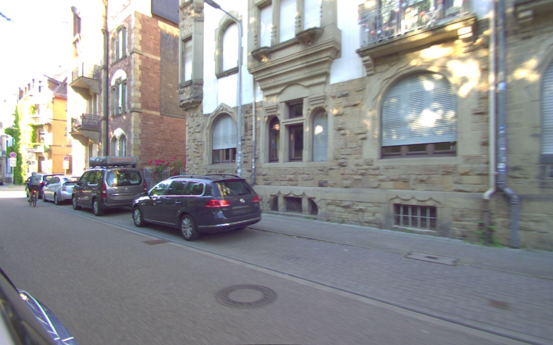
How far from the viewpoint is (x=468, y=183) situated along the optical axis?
6300 millimetres

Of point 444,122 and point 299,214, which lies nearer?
point 444,122

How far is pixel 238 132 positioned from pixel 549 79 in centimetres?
884

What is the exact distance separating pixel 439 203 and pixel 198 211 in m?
5.48

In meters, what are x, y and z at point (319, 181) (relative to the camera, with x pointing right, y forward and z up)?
(1.44, 8.77, -0.31)

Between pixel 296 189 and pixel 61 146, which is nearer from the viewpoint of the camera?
pixel 296 189

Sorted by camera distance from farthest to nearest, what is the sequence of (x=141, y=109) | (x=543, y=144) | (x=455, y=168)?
(x=141, y=109), (x=455, y=168), (x=543, y=144)

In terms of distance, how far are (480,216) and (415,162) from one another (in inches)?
68.2

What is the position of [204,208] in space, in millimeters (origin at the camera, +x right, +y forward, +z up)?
(-1480, 6310, -801)

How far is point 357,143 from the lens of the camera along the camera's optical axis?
26.2 feet

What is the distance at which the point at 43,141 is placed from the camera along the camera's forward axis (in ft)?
131

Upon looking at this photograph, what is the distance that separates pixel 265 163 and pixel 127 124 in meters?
11.9

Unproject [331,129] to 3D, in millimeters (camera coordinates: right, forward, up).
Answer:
(1746, 8530, 1206)

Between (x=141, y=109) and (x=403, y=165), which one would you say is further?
(x=141, y=109)

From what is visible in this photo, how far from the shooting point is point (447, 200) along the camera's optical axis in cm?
648

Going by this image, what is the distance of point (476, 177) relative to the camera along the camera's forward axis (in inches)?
243

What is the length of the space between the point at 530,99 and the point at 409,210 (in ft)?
10.5

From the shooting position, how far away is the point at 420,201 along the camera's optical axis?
686cm

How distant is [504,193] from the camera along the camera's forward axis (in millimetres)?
5873

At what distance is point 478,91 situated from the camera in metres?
6.17

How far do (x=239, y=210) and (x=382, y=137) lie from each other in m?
4.27

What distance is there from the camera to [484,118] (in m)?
6.09

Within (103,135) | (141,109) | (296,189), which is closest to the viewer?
(296,189)
